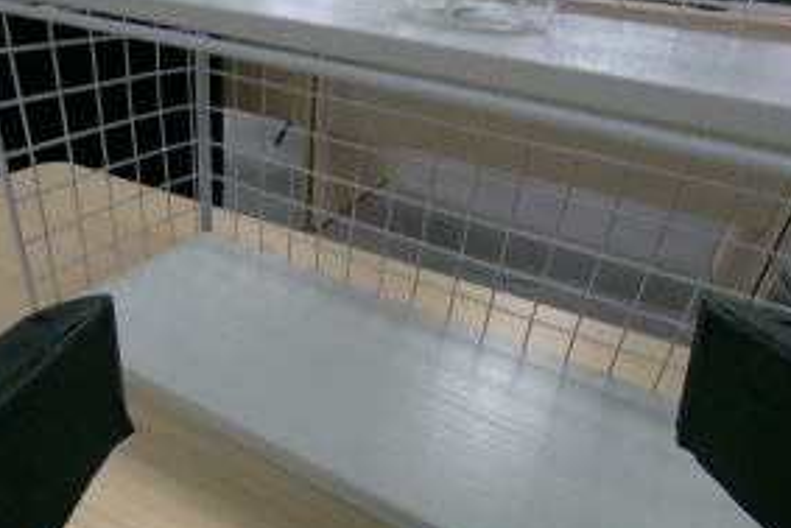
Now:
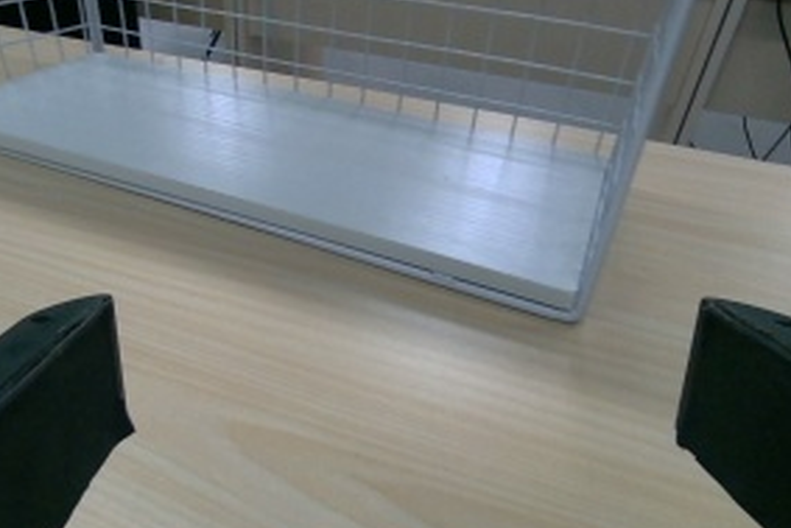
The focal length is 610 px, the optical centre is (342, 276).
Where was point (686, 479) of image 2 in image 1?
out of view
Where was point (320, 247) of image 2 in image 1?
out of view
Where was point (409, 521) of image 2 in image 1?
out of view
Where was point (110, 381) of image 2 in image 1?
on the gripper
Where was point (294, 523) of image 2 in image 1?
out of view
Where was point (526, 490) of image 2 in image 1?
out of view
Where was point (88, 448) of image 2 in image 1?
on the gripper
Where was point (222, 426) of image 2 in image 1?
out of view
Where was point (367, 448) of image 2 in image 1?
out of view
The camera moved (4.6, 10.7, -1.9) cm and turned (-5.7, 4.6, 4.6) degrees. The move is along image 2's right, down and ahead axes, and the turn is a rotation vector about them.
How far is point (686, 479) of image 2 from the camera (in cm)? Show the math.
In image 1: out of view, so can't triangulate
Depth ≈ 19.3 cm
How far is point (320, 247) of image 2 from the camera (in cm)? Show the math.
In image 1: out of view, so can't triangulate
Depth ≈ 28.9 cm
